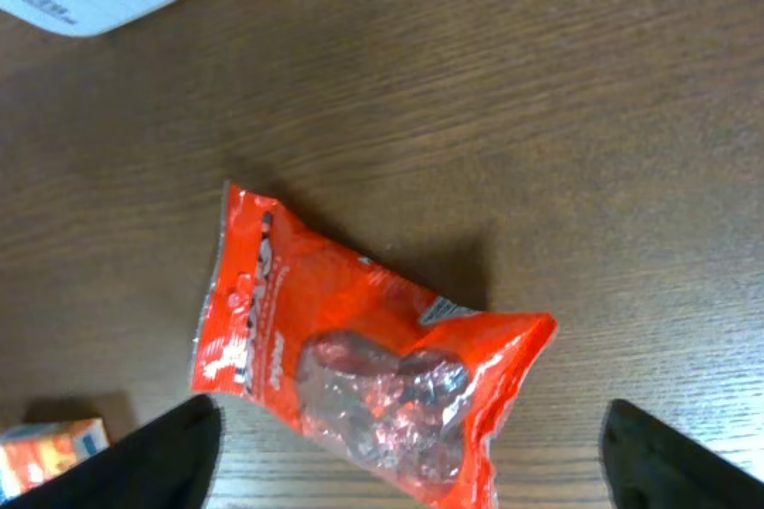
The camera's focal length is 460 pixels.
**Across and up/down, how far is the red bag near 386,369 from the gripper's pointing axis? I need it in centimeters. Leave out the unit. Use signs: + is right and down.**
-0.9, 4.2

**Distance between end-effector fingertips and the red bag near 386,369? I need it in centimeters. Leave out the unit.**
8.1

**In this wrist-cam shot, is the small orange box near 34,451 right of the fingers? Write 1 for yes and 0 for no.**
0

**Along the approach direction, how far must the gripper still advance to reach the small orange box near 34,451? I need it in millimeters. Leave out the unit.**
118

